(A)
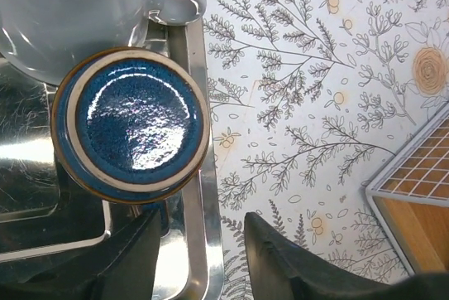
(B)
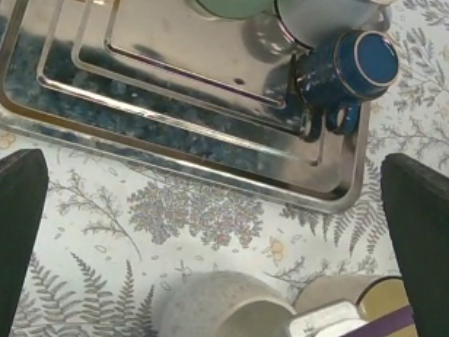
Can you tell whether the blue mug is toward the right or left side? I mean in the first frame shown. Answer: left
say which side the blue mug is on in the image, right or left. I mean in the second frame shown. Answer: right
